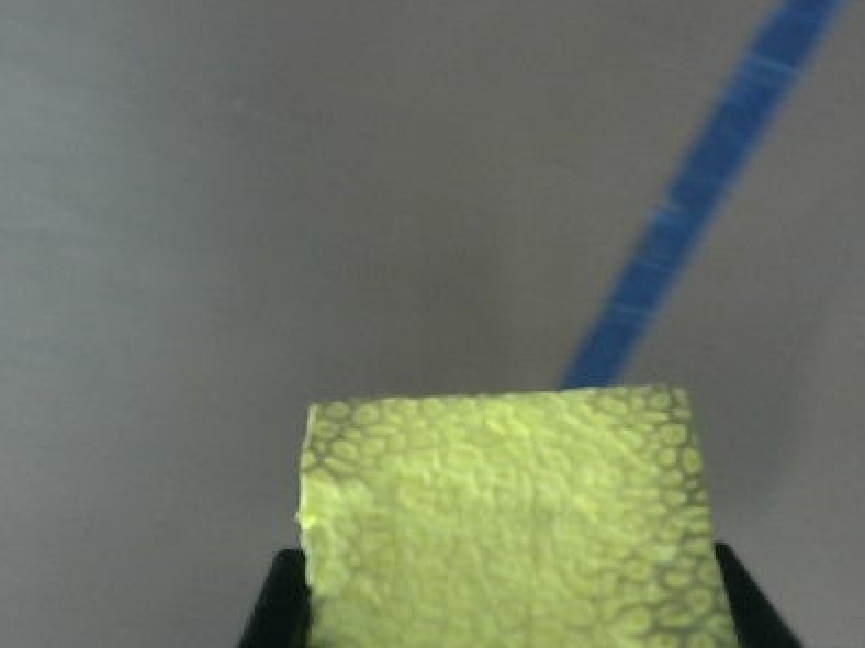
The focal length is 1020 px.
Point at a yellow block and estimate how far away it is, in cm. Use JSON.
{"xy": [517, 594], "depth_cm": 13.1}
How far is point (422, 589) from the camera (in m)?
0.132
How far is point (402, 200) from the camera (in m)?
0.175
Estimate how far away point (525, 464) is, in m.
0.145
